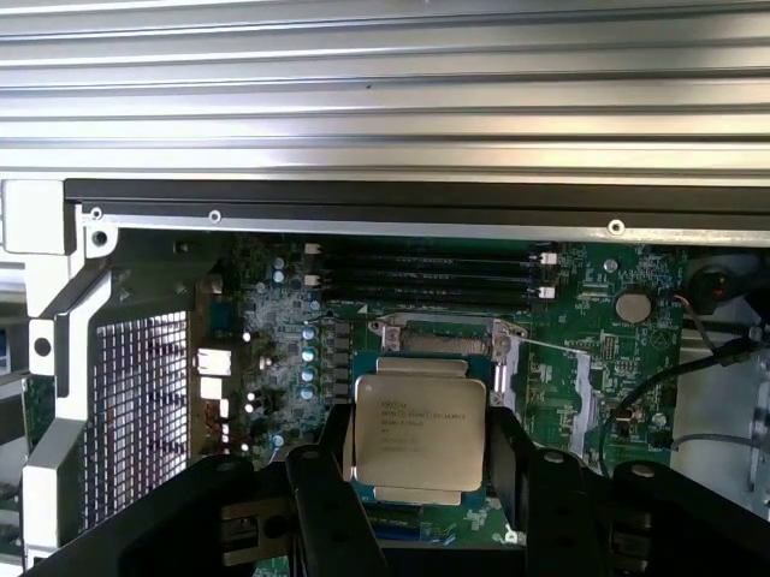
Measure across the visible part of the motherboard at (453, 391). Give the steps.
True span ≈ 28.8 cm
Opposite edges: (236, 385), (675, 399)
Apparent span = √((675 − 236)² + (399 − 385)²) = 439 px
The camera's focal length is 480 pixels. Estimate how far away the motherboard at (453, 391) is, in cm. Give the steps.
Depth = focal length × true span / apparent span = 480 × 28.8 / 439 = 31.5 cm
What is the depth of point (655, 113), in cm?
30.4
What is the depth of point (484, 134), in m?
0.32
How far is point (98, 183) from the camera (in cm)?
18.0
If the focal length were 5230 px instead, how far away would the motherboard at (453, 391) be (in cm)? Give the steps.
Depth = focal length × true span / apparent span = 5230 × 28.8 / 439 = 343.1 cm
